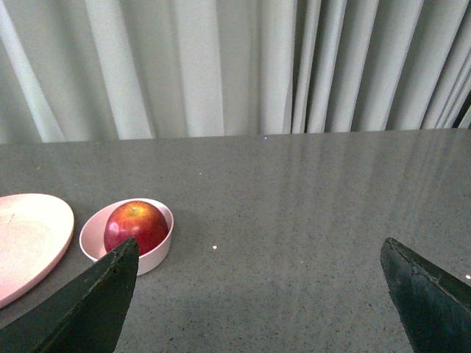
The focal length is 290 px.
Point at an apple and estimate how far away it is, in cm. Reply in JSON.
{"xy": [136, 218], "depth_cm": 35.7}
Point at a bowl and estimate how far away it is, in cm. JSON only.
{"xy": [92, 243], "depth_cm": 38.1}
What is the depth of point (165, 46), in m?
0.623
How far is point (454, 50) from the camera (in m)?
0.618
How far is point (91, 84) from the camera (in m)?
0.671
